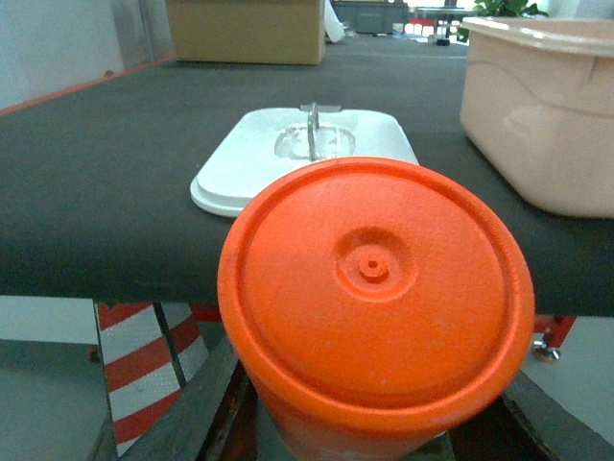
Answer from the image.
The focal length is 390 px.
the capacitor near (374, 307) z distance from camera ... 6 cm
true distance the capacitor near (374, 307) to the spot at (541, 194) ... 35 cm
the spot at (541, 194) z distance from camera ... 34 cm
